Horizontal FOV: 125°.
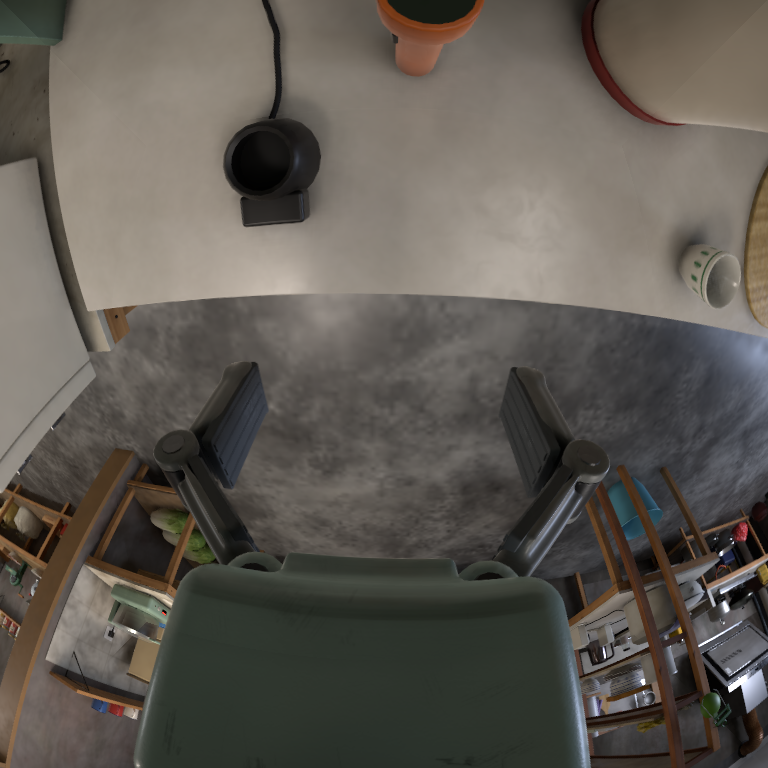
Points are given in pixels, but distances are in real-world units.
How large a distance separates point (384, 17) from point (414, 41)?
2.2cm

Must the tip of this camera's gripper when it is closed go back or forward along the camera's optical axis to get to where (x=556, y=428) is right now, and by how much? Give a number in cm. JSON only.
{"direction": "back", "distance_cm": 3.8}

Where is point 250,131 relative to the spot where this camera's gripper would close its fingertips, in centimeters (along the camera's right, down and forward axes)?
(-10.6, -20.2, 7.9)

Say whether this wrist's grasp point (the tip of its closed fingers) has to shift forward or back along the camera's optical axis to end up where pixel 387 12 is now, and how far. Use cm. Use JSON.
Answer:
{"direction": "back", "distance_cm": 3.6}

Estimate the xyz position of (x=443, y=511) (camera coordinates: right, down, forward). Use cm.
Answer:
(34.6, 74.2, 193.7)

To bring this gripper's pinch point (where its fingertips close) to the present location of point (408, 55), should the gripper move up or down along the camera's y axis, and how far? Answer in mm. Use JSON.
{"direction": "up", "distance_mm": 230}

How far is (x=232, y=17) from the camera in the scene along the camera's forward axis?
174 millimetres

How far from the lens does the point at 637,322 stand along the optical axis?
1.19 metres

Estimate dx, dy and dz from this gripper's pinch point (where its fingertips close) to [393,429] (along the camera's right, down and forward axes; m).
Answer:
(0.043, 0.201, 1.420)

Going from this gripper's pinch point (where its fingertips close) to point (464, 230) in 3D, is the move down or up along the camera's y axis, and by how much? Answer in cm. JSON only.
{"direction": "up", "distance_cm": 14.7}

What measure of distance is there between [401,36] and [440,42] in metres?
0.02

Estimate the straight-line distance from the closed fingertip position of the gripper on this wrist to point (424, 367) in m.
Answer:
1.23

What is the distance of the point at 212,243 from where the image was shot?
31.5 centimetres

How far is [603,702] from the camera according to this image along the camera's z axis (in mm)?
1593

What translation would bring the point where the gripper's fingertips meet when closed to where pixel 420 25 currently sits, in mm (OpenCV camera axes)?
(18, -172, -32)

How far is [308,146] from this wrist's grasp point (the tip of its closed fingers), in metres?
0.23

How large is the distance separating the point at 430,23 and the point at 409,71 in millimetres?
133

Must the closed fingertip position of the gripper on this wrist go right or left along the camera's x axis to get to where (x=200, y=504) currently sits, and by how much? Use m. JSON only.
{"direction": "left", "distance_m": 0.049}

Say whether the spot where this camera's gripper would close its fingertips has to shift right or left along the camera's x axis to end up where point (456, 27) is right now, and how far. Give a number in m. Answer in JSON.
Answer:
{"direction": "right", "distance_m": 0.035}

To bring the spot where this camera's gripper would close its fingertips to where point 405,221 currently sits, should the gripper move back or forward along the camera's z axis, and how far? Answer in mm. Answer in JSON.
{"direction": "forward", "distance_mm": 167}
